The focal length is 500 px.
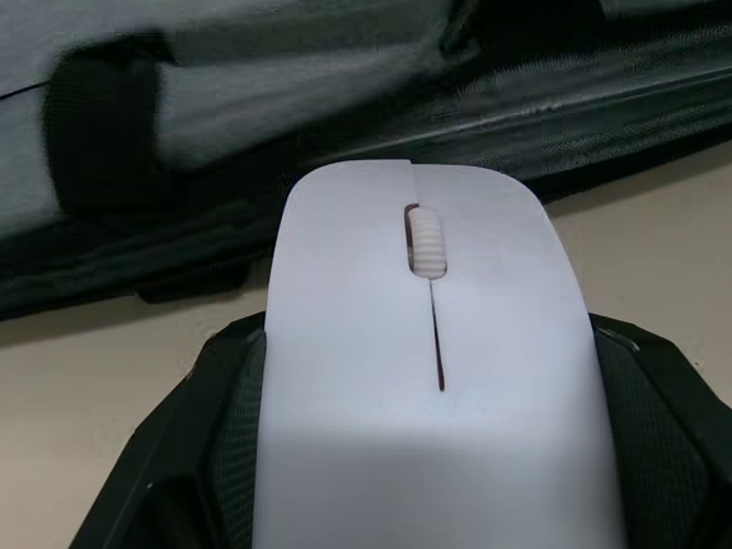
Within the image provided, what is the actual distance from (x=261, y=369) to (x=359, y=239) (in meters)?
0.028

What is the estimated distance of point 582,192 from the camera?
0.141 metres

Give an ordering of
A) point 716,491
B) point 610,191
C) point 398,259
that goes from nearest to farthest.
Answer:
point 716,491
point 398,259
point 610,191

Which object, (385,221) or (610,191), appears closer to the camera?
(385,221)

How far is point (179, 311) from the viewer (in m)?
0.160

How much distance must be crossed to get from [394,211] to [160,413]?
51mm

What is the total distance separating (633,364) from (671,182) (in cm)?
9.2

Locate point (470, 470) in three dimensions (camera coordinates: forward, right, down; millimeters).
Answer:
(67, 14, 26)

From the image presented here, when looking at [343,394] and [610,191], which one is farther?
[610,191]

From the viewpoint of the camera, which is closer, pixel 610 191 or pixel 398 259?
pixel 398 259

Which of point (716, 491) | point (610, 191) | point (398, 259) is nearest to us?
point (716, 491)

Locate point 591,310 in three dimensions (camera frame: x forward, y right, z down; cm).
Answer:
(12.8, 5.8, 0.9)

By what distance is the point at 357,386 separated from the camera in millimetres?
73

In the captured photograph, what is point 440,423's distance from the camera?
69mm

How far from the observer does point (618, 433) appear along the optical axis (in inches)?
2.80

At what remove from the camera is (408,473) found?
0.220 feet

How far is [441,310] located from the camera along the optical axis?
3.13 inches

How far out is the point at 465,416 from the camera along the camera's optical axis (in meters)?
0.070

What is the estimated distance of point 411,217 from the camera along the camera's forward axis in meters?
0.091

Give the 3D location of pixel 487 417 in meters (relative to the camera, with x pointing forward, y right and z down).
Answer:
(0.070, 0.017, 0.020)

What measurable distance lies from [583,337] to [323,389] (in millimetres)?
42

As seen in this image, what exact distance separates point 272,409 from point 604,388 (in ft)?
0.165

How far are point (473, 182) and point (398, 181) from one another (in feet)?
0.050
